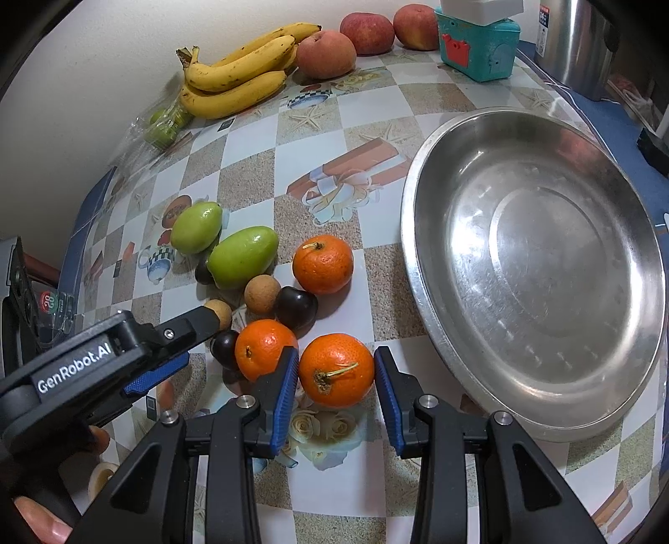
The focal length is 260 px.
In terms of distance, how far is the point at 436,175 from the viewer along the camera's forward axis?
0.145 metres

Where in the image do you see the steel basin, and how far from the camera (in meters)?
[539,267], 0.132 meters

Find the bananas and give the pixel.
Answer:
(238,67)

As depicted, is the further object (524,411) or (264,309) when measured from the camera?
(264,309)

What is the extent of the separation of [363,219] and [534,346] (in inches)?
5.69

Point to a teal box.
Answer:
(477, 50)

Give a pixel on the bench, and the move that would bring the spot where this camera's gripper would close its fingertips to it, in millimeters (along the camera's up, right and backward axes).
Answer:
(335, 485), offset (-93, 0, -3)

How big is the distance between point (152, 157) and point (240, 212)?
0.294 meters

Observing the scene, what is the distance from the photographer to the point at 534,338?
12.3 cm

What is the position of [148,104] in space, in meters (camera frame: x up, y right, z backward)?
(0.365, -0.368, -0.309)

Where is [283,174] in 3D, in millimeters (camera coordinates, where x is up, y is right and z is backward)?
(99, -43, -206)

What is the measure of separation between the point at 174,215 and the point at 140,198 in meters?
0.121

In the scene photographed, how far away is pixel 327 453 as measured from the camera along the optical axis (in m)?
0.139

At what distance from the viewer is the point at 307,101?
0.229 metres

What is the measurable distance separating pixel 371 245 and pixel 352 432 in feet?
0.397

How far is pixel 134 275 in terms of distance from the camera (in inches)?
9.59

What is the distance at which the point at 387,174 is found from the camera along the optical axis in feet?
0.585

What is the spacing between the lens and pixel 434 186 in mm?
146

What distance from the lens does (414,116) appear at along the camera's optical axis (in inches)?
7.33

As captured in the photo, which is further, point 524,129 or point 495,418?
point 524,129

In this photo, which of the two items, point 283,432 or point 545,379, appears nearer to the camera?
point 283,432
